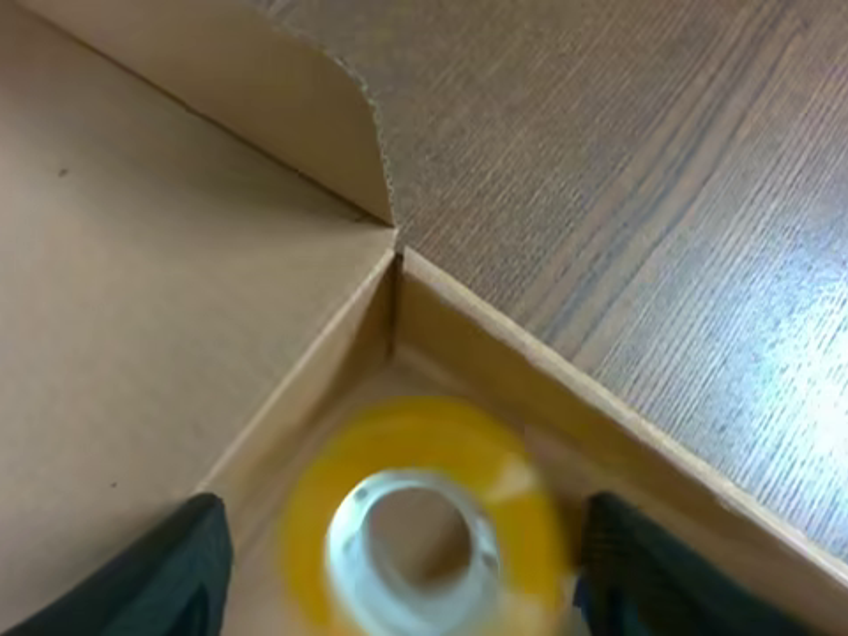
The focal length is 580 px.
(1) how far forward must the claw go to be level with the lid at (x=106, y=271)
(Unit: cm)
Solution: 3.3
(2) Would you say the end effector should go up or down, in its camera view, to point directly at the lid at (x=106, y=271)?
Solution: up
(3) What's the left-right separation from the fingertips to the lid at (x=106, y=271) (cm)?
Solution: 5.9 left
